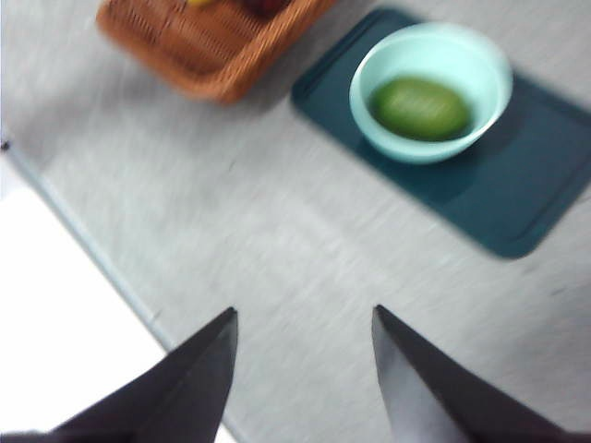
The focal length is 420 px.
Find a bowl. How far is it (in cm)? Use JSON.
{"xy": [429, 57], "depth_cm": 37.2}
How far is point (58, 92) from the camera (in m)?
0.486
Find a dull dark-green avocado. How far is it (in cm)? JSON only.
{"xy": [422, 108], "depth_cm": 34.4}
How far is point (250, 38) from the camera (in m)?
0.450
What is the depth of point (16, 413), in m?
0.359
